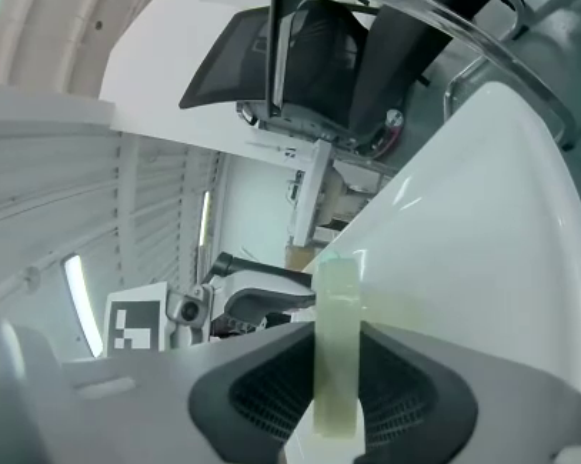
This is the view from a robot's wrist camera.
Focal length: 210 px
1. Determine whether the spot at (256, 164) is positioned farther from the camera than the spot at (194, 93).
yes
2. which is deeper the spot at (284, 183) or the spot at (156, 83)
the spot at (284, 183)
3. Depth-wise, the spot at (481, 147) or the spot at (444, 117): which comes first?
the spot at (481, 147)
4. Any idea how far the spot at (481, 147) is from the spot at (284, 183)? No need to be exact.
502 cm
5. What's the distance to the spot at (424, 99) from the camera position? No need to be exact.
85 cm
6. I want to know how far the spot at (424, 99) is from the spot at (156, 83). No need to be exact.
228 cm
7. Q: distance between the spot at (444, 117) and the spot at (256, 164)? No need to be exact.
461 cm
